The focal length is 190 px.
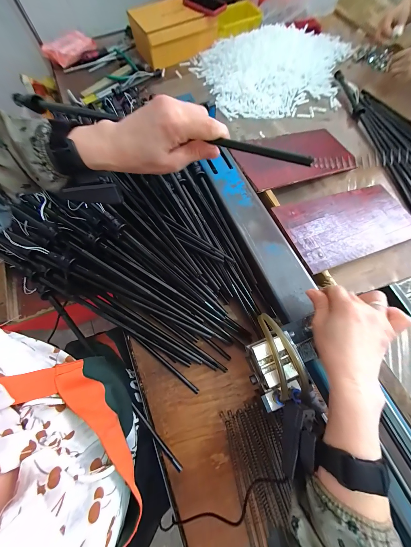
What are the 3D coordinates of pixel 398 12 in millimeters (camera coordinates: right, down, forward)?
(557, -757, 556)

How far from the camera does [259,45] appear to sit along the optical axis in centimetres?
65.7

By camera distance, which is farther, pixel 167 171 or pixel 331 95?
pixel 331 95

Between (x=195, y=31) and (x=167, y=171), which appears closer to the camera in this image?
(x=167, y=171)

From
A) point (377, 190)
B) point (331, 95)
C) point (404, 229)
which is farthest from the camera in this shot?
point (331, 95)

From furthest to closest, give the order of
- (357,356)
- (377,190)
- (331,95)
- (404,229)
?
(331,95) → (377,190) → (404,229) → (357,356)

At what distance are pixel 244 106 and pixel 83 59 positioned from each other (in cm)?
70.5

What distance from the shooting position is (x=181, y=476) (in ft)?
1.082

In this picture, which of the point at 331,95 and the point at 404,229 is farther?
the point at 331,95

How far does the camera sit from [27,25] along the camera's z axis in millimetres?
719

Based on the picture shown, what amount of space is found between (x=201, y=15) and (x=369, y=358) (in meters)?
1.101

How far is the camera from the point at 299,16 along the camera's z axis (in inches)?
29.01

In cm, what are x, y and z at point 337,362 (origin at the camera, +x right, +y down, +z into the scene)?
(14.6, 9.8, 21.2)

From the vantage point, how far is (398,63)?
57.9 centimetres

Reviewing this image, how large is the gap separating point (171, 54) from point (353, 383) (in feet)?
3.759

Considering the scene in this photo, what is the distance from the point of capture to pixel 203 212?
44.2cm

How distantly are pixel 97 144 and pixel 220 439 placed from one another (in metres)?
0.487

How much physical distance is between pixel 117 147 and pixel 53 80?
1.106 meters

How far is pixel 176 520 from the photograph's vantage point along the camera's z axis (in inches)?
12.03

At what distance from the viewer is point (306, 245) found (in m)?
0.395

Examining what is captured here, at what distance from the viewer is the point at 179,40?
2.286 ft

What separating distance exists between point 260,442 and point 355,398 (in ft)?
0.757

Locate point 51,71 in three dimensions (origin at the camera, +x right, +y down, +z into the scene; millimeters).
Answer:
(-654, -859, 816)
